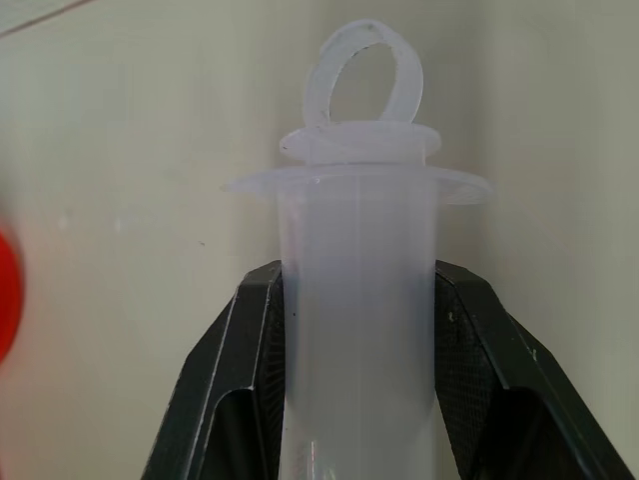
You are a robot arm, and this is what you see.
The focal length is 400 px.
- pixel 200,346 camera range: 65 millimetres
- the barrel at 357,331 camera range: 76 millimetres
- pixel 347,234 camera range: 77 millimetres
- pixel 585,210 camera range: 94 millimetres
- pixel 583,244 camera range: 94 millimetres
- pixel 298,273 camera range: 82 millimetres
